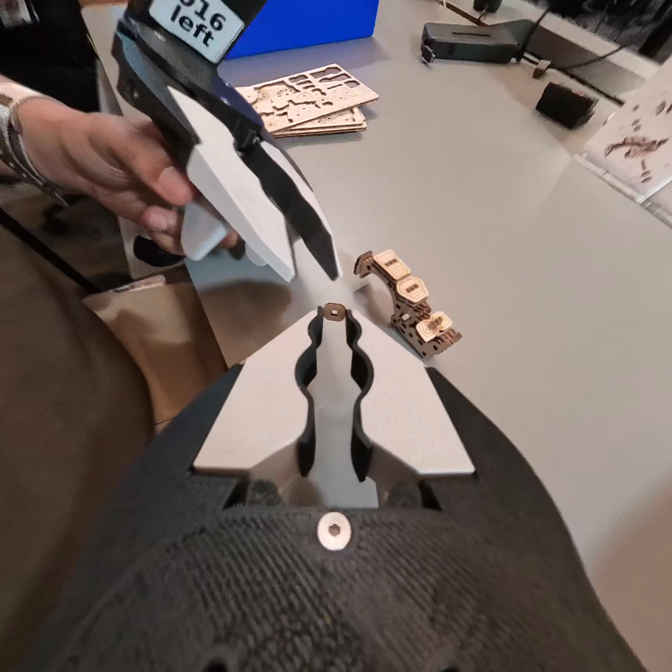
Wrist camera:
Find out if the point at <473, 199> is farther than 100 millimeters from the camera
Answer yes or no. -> Yes
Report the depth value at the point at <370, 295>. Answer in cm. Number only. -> 21.9
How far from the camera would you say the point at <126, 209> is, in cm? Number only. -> 19.4
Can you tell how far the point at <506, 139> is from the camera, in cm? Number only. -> 32.6
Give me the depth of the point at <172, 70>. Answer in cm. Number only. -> 13.4
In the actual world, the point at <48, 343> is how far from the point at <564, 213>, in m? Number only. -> 0.437
